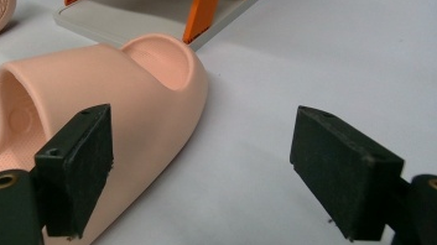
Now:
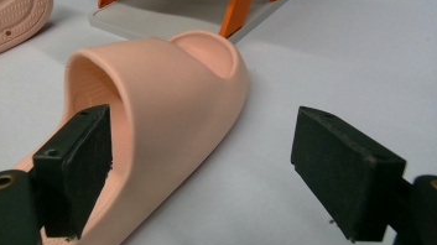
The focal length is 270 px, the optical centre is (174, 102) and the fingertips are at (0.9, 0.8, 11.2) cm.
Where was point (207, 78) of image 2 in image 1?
[154, 91]
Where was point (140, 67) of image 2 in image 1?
[70, 83]
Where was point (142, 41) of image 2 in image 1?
[85, 50]
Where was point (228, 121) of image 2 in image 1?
[183, 135]
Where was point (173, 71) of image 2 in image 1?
[113, 85]
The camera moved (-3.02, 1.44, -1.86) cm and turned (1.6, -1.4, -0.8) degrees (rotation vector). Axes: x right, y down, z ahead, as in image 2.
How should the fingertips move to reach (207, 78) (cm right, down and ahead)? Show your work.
Same point in image 1: (154, 91)
Lens distortion: small
With the camera's turn undone = (154, 91) rotated by (-1.6, 1.4, 0.8) degrees = (161, 98)
Parallax in x = 161 - 207 = -46 px
Pixels from centre = 161 - 174 = -13 px
Depth = (focal length · move right - pixels from centre · move ahead) / parallax = (270 · (-3.02) - (-13) · (-1.86)) / (-46) = (-815.4 - 24.18) / (-46) = -839.58 / (-46) = 18.3 cm
Right of the camera = (x - centre x) · depth / focal length = (207 - 174) · 18.3 / 270 = 2.2 cm
Down from the camera = (y - centre y) · depth / focal length = (78 - 102) · 18.3 / 270 = -1.6 cm
Offset = (right, down, depth) - fingertips = (2.2, -1.6, 18.3) - (0.9, 0.8, 11.2) = (1.3, -2.4, 7.1) cm
Between the fingers? no
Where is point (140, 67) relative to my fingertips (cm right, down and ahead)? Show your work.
Same point in image 1: (70, 83)
Lens distortion: small
With the camera's turn undone = (70, 83) rotated by (-1.6, 1.4, 0.8) degrees = (78, 89)
Parallax in x = 78 - 140 = -62 px
Pixels from centre = 78 - 174 = -96 px
Depth = (focal length · move right - pixels from centre · move ahead) / parallax = (270 · (-3.02) - (-96) · (-1.86)) / (-62) = (-815.4 - 178.56) / (-62) = -993.96 / (-62) = 16.0 cm
Right of the camera = (x - centre x) · depth / focal length = (140 - 174) · 16.0 / 270 = -2.0 cm
Down from the camera = (y - centre y) · depth / focal length = (67 - 102) · 16.0 / 270 = -2.1 cm
Offset = (right, down, depth) - fingertips = (-2.0, -2.1, 16.0) - (0.9, 0.8, 11.2) = (-2.9, -2.9, 4.8) cm
Between the fingers? no
